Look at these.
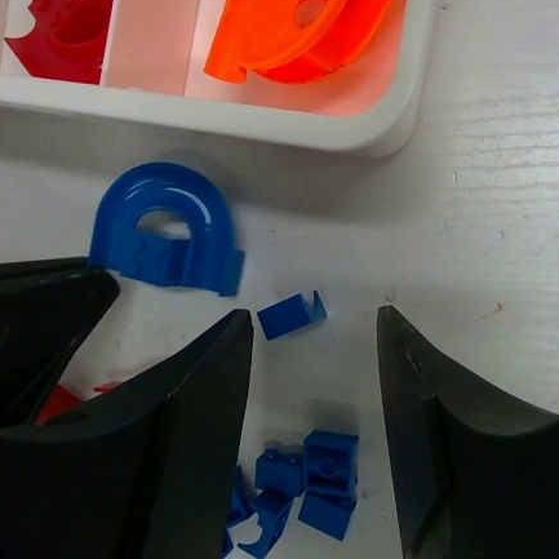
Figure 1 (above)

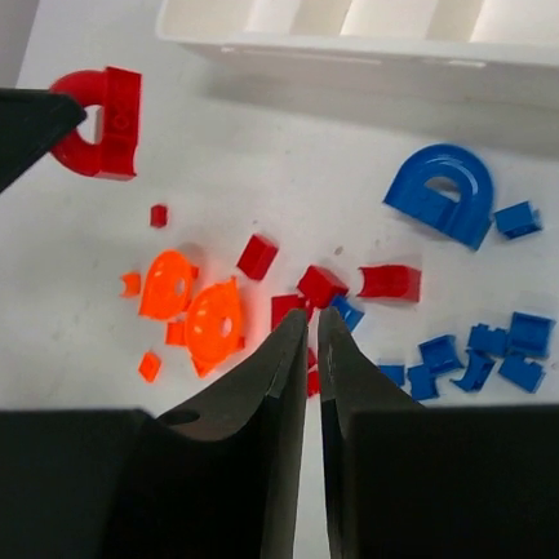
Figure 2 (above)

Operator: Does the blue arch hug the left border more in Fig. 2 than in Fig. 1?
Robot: No.
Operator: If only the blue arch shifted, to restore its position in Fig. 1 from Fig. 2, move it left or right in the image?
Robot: Left.
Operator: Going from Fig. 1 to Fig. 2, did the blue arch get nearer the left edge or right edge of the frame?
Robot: Right edge.
